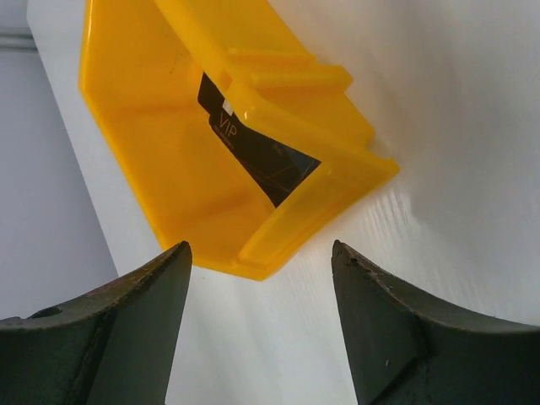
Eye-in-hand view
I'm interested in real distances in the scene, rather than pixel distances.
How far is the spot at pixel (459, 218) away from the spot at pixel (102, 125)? It comes to 21.8 cm.
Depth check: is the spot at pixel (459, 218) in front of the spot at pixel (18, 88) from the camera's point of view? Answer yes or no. Yes
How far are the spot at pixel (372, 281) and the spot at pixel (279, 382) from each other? That's roughly 22.9 cm.
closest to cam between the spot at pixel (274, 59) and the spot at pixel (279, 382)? The spot at pixel (274, 59) sits closer.
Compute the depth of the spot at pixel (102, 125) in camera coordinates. The spot at pixel (102, 125) sits about 21.8 cm away.
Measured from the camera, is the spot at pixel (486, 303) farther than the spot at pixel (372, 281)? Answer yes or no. Yes
